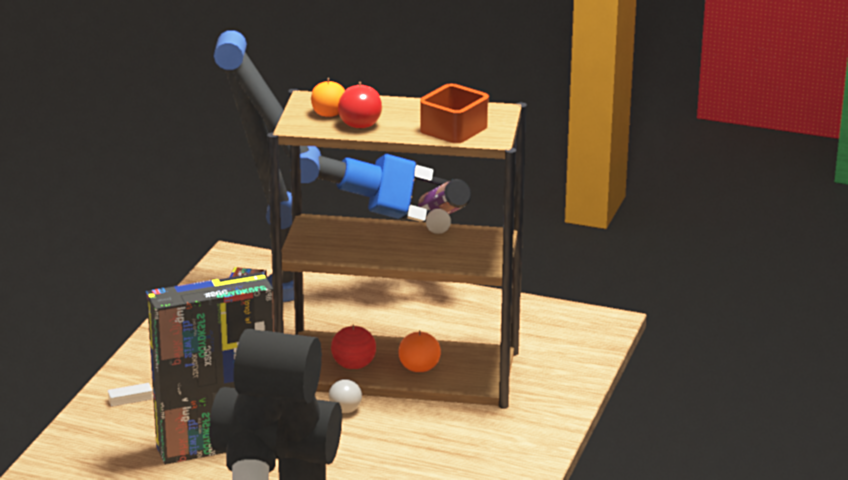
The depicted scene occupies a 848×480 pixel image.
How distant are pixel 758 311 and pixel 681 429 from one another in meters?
0.64

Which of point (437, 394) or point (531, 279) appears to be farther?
point (531, 279)

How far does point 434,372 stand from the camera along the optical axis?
3757 millimetres

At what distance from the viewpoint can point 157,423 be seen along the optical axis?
3.53 metres

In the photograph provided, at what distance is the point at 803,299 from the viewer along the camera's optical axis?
5.78 metres

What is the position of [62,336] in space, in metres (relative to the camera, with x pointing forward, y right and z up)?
(5.589, -0.944, -0.252)

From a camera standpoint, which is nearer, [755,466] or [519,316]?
[519,316]

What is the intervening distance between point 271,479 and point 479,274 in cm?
48.6

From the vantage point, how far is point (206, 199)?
6.29 meters

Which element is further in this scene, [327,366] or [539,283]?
[539,283]

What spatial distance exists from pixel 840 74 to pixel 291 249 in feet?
10.94

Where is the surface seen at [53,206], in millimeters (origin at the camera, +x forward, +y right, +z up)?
(6248, -1082, 98)

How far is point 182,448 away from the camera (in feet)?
11.56

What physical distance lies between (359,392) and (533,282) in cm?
225.0

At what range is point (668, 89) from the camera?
7017 mm

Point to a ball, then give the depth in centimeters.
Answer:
(438, 221), 368.5 centimeters

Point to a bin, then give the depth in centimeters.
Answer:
[454,113], 345.8 centimeters

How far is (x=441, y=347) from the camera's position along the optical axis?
12.577ft

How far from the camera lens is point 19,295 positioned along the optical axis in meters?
5.78
